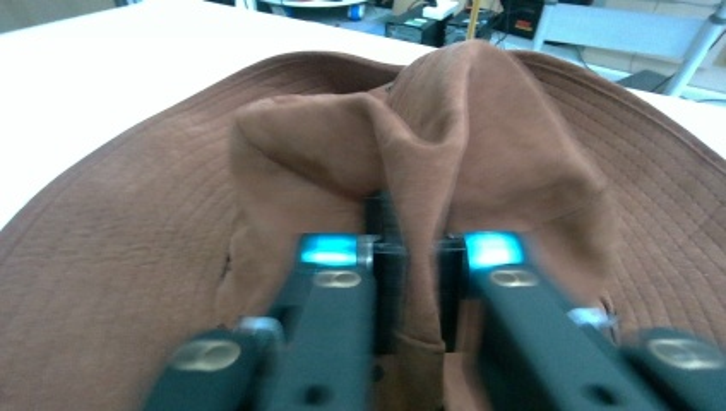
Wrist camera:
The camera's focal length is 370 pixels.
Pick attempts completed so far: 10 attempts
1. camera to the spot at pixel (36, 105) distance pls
About 0.310 metres.
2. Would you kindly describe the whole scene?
A brown fabric hat with a wide, stitched brim sits on a white surface, with the dark jaws of a gripper around a fold of its crown. In the background there are dark boxy items, some cables and a pale chair-like frame on the floor.
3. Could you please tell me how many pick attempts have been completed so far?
10 attempts
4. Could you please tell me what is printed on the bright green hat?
The hat is actually brown rather than bright green, and no print is visible on it.
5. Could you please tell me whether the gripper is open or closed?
Partly open, pinching some fabric
